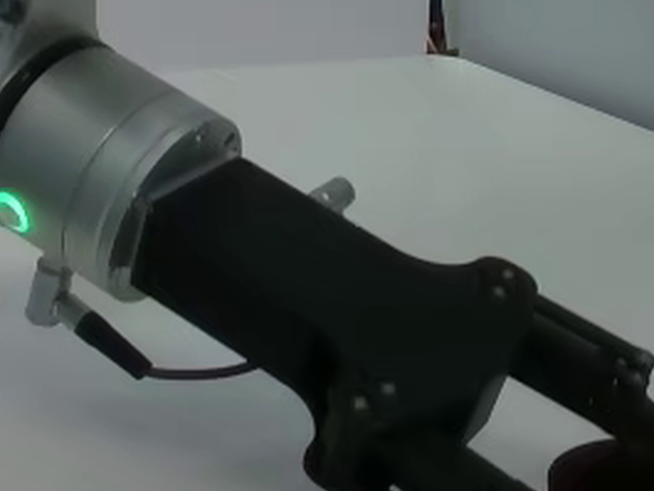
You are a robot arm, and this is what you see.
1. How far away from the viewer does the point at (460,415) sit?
348 mm
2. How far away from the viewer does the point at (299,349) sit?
354 mm
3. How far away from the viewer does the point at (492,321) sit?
357 mm
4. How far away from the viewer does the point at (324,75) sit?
944 mm
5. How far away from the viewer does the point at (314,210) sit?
376 mm
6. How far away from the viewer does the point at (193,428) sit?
462 mm
